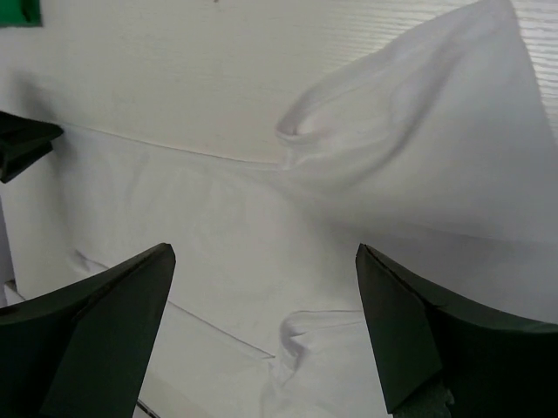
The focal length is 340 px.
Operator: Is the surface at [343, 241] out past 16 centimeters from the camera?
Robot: Yes.
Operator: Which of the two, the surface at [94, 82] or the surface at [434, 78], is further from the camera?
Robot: The surface at [94, 82].
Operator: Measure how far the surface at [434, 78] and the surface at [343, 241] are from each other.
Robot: 12.4 centimeters.
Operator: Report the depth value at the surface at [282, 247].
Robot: 29.3 centimeters.
